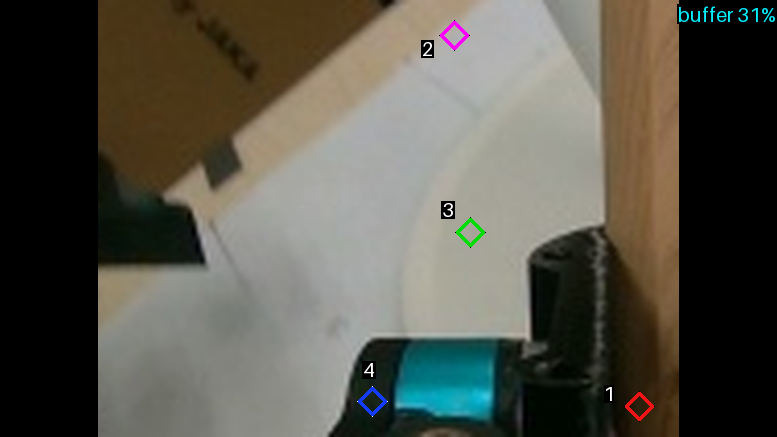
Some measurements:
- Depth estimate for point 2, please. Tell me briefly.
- The depth is 45.3 cm.
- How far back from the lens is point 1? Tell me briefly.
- Roughly 9.2 cm from the viewpoint.
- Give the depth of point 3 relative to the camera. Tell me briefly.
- Point 3 sits about 32.6 cm away.
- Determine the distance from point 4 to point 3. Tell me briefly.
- Around 24.6 cm.
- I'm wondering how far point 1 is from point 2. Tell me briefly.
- That's roughly 37.8 cm.
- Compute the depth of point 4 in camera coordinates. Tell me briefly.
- It's roughly 8.2 cm from the lens.
